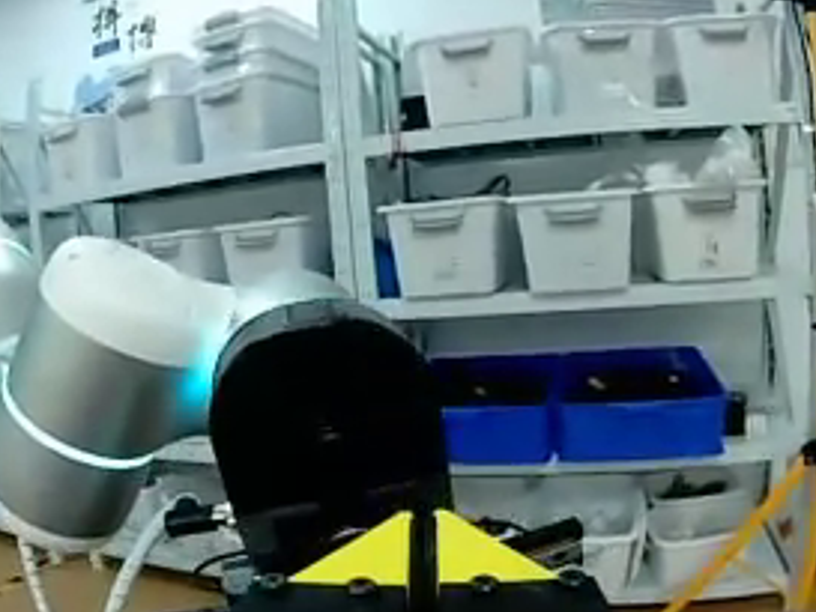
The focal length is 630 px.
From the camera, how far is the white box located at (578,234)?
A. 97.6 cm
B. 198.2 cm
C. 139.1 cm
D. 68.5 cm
C. 139.1 cm
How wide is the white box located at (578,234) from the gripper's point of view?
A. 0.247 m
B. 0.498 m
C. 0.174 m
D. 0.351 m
A. 0.247 m
